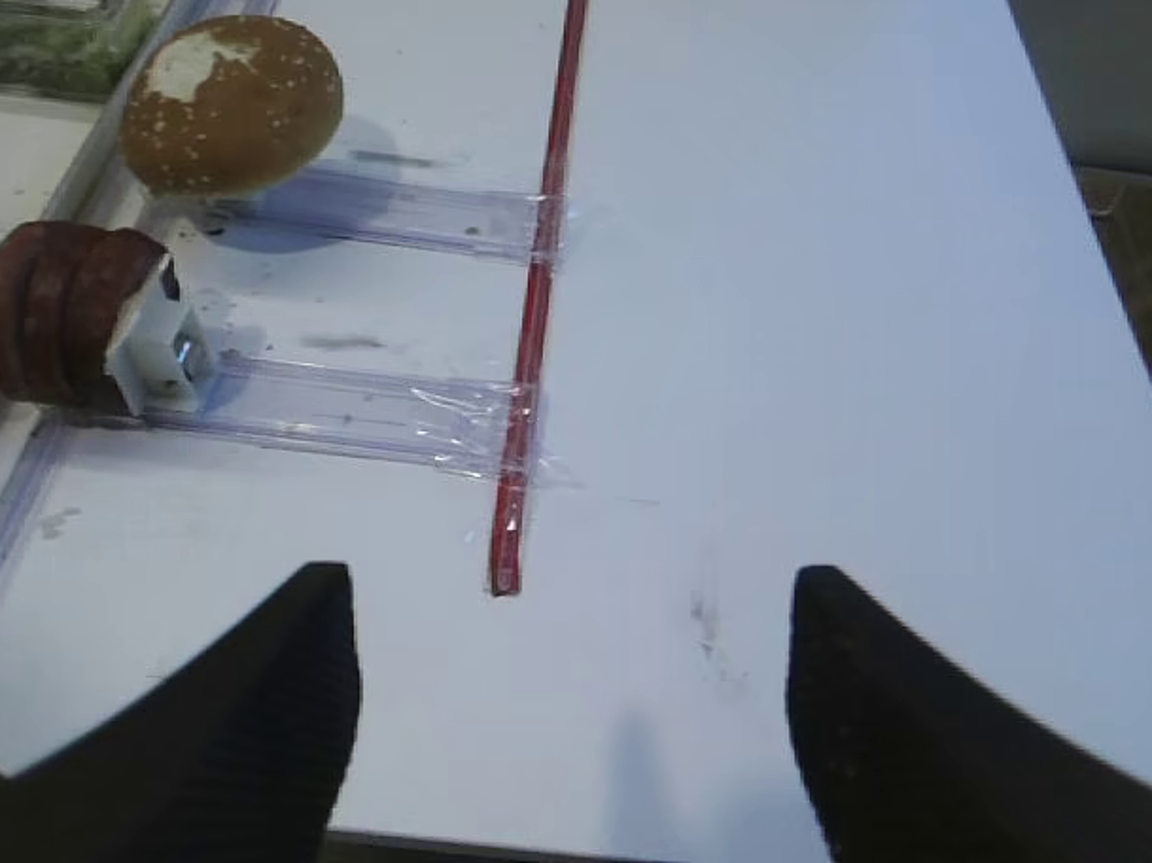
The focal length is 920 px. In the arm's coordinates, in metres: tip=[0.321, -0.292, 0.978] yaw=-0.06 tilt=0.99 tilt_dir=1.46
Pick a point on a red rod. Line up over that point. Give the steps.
Red rod: pixel (517, 455)
Going straight down, the gripper lands at: (521, 853)
Offset right in the picture ≈ -0.006 m
Offset up in the picture ≈ 0.134 m
Picture right, in the arm's axes = (cos(yaw), sin(yaw)) = (cos(-0.06), sin(-0.06)) = (0.998, -0.060)
Picture up, in the arm's axes = (-sin(yaw), cos(yaw)) = (0.060, 0.998)
Move = offset right * picture right + offset up * picture up = -0.006 * (0.998, -0.060) + 0.134 * (0.060, 0.998) = (0.002, 0.134) m
Goal = tip + move = (0.321, -0.292) + (0.002, 0.134) = (0.323, -0.158) m
Length of the move = sqrt(0.002^2 + 0.134^2) = 0.134 m
Lined up to begin with (within 0.02 m)? 0.134 >= 0.02, so no
